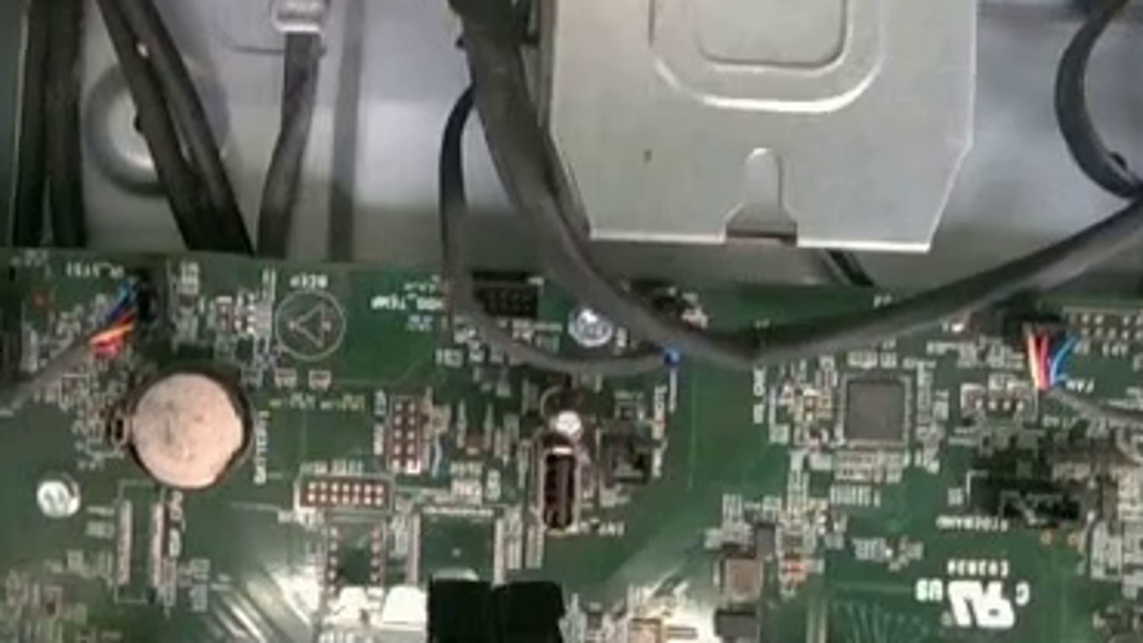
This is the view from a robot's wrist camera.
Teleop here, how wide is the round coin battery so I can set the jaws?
Roughly 2.1 cm.
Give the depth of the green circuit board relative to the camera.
Roughly 21.9 cm.
